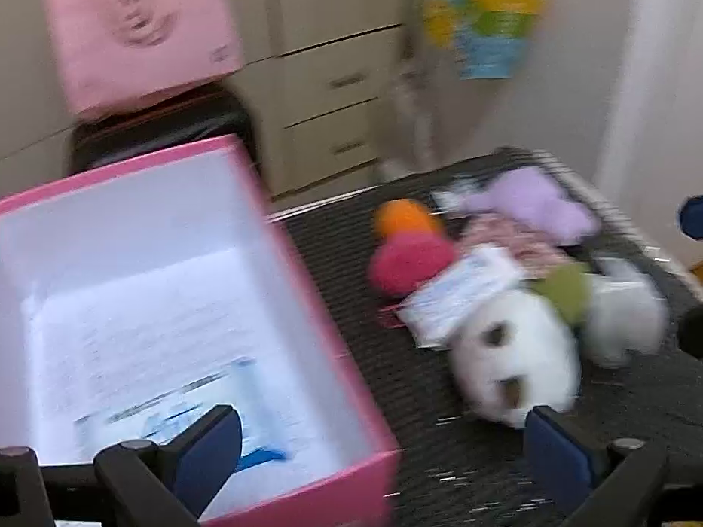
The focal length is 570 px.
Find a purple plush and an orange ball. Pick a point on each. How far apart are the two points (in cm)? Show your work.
Purple plush: pixel (527, 193), depth ≈ 47.9 cm
Orange ball: pixel (401, 214), depth ≈ 45.8 cm
Difference across the image ≈ 11.4 cm
Depth difference = 47.9 − 45.8 = 2.1 cm
Distance = √(difference across the image² + depth difference²) = √(11.4² + 2.1²) = 11.6 cm
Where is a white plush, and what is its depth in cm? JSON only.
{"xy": [514, 360], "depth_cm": 32.3}
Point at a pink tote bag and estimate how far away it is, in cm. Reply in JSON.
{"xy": [142, 31], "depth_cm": 84.6}
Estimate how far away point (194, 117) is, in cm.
93.7
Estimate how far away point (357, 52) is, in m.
1.28
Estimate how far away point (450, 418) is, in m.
0.36
